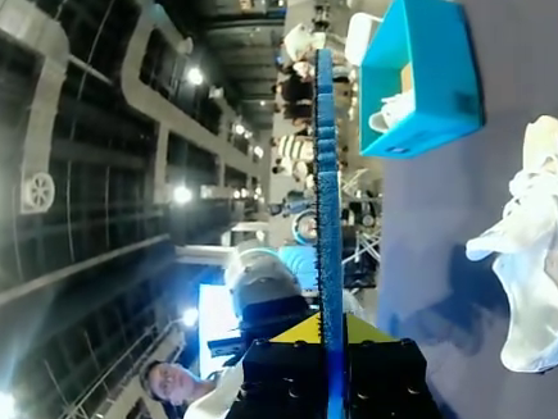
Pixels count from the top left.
Let me know the depth of pixel (175,296).
691.0cm
For the log: distance between pixel (480,115) and pixel (377,10)?
411.4cm
Is the camera closer to pixel (541,210) than to pixel (493,115)? True or false?
True
